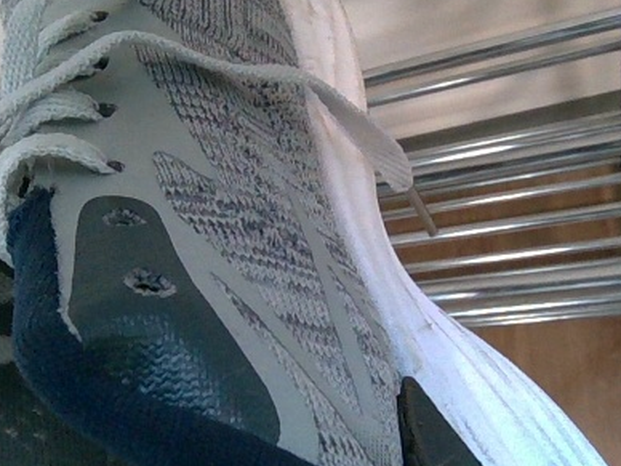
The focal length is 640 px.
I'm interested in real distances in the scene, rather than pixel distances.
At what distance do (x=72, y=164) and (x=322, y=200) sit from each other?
0.140 feet

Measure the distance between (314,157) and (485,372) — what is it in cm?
5.1

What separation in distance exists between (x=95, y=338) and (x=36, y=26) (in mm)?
76

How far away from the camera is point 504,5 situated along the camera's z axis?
0.420m

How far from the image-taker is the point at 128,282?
0.237 ft

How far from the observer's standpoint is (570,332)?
2.332 feet

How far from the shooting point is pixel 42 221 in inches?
3.11

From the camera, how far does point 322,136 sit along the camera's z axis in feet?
0.433

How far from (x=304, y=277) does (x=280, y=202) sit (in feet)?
0.051

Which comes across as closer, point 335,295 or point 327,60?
point 335,295

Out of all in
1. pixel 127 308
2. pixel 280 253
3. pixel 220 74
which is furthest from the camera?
pixel 220 74

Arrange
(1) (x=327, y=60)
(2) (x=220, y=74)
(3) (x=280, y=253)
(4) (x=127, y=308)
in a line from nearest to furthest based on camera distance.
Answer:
(4) (x=127, y=308), (3) (x=280, y=253), (2) (x=220, y=74), (1) (x=327, y=60)

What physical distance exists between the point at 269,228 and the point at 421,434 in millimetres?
35

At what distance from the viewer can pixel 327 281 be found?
92mm

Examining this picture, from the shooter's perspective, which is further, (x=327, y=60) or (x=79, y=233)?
(x=327, y=60)

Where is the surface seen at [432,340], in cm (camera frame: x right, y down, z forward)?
(2.2, 1.9, 11.4)

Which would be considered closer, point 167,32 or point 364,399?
point 364,399

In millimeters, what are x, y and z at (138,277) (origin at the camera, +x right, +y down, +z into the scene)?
(-20, 5, 73)

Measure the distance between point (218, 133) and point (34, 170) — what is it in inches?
1.10

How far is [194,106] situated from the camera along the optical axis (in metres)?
0.103

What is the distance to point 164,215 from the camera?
3.29 inches

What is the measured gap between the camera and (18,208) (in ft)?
0.269

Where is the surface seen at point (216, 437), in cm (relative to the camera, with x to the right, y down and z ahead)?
(-0.9, 2.0, 6.2)
